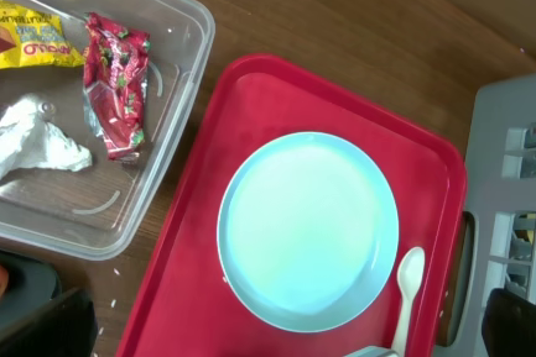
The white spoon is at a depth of 42 centimeters.
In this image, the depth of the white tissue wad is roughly 30 centimeters.
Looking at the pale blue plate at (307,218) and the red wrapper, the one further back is the pale blue plate.
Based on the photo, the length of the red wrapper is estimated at 11 centimeters.
